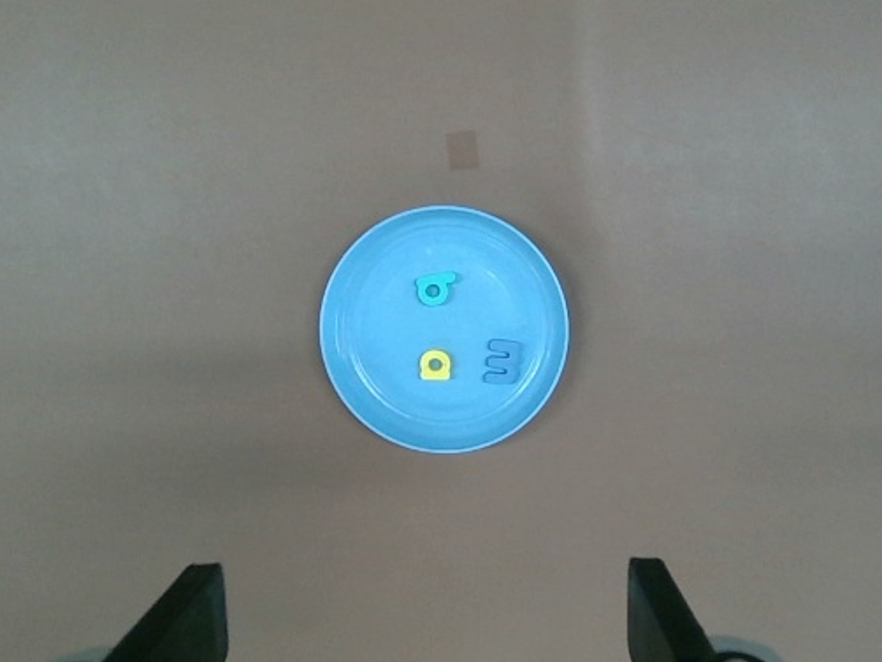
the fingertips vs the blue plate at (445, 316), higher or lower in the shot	lower
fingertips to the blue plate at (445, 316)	0.400 m
